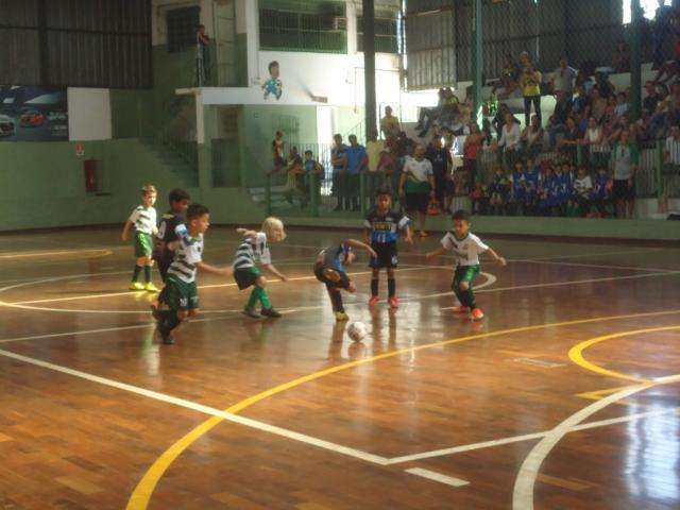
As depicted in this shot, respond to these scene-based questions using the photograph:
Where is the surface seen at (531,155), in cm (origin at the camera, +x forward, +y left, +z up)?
(2873, -465, 241)

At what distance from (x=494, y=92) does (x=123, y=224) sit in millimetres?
13986

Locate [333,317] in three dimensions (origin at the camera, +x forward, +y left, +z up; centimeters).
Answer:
(1526, 9, -80)

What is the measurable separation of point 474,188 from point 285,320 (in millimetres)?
15895

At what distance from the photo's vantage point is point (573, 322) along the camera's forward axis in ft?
46.5

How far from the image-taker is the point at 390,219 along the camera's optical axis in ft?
53.3

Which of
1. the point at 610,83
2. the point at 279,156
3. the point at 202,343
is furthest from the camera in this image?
the point at 279,156

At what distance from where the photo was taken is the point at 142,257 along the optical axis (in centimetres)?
1900

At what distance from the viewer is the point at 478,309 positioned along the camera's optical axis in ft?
49.3

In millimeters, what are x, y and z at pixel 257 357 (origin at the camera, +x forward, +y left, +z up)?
(12391, 861, -1072)

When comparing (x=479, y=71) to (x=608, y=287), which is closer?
(x=608, y=287)

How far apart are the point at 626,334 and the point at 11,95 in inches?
1124

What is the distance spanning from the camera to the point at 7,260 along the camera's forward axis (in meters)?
26.2

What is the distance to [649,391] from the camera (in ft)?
33.0

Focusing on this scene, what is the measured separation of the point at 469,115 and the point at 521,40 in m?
4.64

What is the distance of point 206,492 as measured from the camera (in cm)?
734

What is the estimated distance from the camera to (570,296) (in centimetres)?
1672

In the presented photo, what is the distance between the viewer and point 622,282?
1842 cm

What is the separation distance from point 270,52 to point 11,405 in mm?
29519

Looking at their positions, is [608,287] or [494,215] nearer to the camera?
[608,287]

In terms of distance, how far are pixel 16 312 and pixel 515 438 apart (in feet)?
33.0

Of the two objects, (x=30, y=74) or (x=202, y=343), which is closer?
(x=202, y=343)

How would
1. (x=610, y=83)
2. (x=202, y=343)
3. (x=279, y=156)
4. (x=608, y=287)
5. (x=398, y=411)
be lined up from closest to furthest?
(x=398, y=411) < (x=202, y=343) < (x=608, y=287) < (x=610, y=83) < (x=279, y=156)
